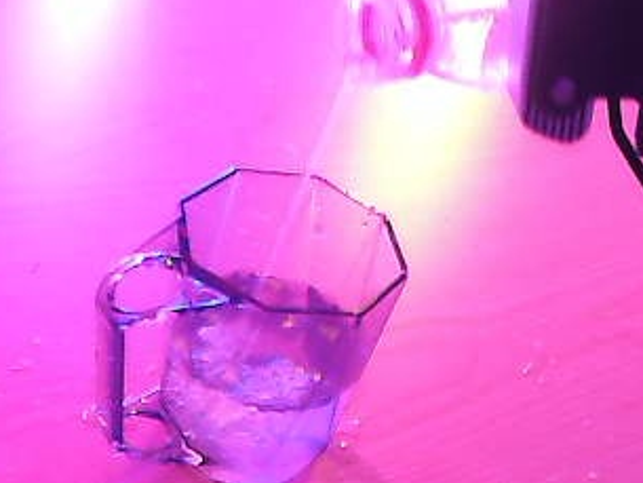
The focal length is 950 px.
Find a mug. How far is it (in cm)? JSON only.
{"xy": [241, 319], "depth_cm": 31.0}
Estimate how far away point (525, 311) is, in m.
0.511
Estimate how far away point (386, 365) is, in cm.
45.3
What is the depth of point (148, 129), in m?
0.551
